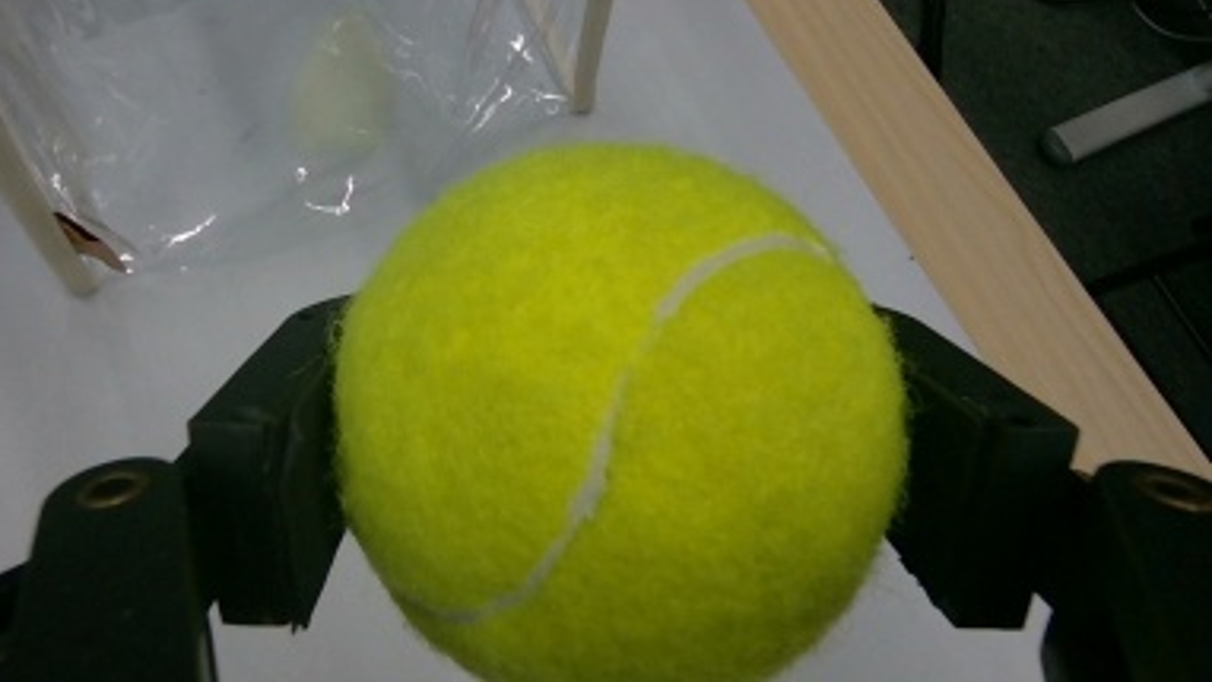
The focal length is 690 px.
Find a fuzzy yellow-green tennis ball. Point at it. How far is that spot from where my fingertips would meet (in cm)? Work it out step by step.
Where the fingertips would meet: pixel (592, 353), depth: about 11.2 cm
Fuzzy yellow-green tennis ball: pixel (620, 391), depth: about 6.0 cm
Forward = object depth - fingertip depth = 6.0 - 11.2 = -5.2 cm
Right of the fingertips: about -0.2 cm
Down from the fingertips: about 0.0 cm
Total distance = sqrt(forward^2 + right^2 + down^2) = sqrt((-5.2)^2 + (-0.2)^2 + 0.0^2) = 5.2 cm
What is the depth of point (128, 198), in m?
0.291
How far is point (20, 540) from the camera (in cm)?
24.8
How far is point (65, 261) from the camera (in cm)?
25.1
